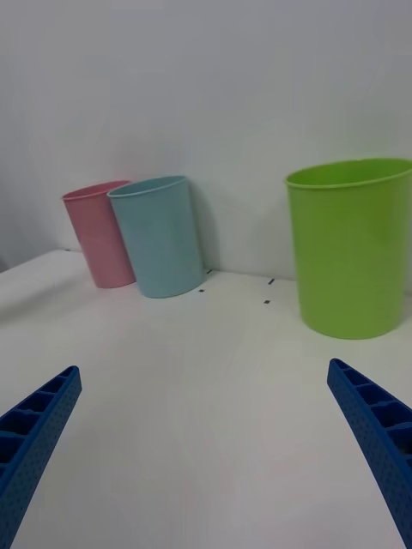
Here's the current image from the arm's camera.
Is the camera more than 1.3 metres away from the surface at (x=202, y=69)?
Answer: Nope.
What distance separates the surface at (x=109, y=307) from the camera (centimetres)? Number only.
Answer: 70
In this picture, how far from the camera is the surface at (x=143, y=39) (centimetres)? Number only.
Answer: 57
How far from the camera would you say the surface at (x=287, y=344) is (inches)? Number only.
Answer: 19
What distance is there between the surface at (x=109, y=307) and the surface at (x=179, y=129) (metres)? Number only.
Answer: 0.38
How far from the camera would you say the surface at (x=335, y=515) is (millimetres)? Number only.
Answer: 290
